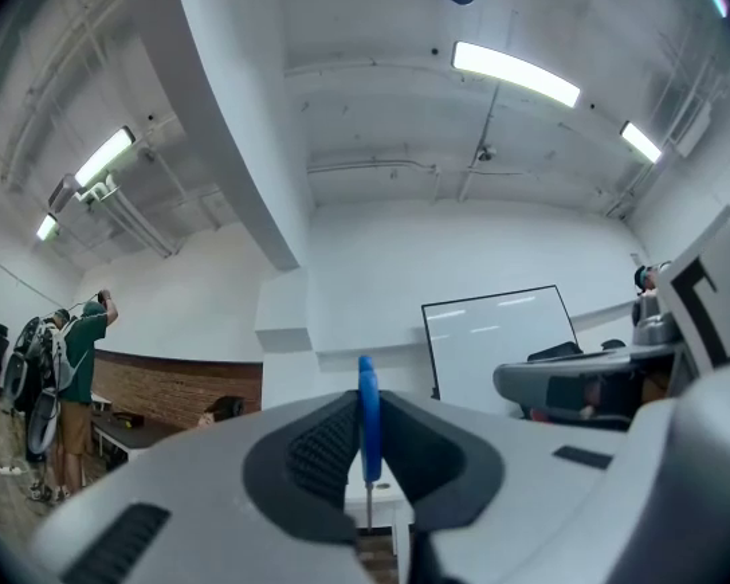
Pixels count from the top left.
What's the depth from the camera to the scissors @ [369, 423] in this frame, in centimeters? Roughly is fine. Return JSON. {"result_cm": 10}
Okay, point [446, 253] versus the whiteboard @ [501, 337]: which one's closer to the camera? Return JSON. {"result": "whiteboard @ [501, 337]"}
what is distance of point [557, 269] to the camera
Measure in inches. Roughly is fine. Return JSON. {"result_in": 67}
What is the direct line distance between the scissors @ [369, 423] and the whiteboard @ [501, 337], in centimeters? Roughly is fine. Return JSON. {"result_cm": 151}
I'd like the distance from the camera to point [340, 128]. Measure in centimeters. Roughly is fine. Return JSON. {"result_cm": 163}
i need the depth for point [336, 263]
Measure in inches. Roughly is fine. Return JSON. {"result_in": 71}
